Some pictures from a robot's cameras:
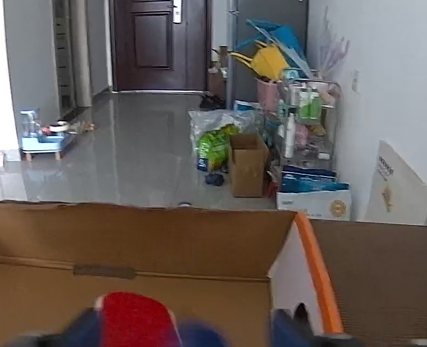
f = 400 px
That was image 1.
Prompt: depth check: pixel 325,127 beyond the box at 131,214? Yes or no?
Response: Yes.

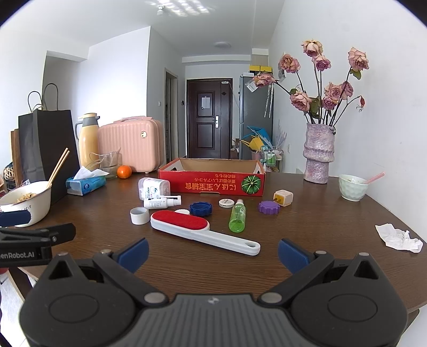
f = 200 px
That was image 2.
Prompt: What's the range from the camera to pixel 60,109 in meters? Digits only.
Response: 2.87

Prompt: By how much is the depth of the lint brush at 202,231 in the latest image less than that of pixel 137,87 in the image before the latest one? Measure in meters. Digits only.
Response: 4.27

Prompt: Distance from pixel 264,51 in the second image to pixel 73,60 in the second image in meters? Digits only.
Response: 3.74

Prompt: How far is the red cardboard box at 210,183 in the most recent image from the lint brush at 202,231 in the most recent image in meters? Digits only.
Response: 0.25

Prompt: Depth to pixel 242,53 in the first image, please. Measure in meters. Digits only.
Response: 2.66

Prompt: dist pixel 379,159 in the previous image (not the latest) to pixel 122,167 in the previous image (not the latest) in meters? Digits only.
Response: 1.74

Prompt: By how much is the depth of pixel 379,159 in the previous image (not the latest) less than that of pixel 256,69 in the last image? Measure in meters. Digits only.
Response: 1.65

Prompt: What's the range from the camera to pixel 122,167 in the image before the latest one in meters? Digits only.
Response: 2.58

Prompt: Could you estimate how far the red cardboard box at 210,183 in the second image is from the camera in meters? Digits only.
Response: 0.60

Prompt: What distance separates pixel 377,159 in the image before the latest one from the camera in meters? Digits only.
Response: 1.29

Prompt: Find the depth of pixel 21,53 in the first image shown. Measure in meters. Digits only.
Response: 2.56

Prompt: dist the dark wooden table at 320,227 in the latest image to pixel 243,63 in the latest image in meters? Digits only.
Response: 5.01

